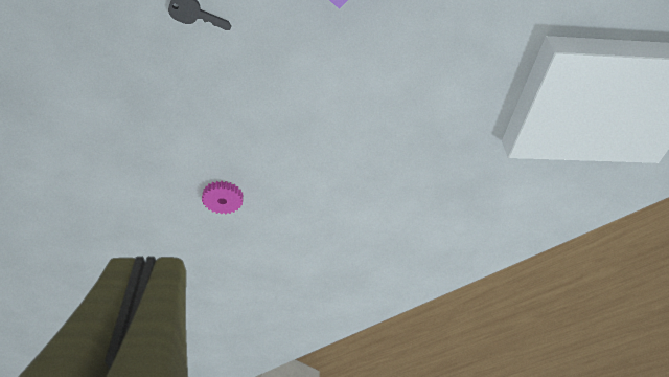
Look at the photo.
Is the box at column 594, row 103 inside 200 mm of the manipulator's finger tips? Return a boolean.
False
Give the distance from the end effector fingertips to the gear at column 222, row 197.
Approx. 353 mm.
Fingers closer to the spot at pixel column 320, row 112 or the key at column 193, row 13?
The key at column 193, row 13.
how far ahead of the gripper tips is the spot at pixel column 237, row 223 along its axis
Approx. 260 mm.
